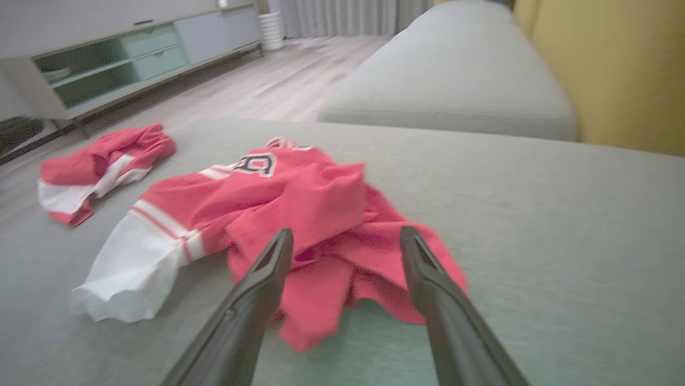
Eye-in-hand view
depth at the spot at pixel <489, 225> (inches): 9
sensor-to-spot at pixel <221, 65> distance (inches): 111
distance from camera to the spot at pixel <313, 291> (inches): 6
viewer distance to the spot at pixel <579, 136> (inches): 20
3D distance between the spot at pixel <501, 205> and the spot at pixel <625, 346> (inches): 5
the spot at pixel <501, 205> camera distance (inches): 9
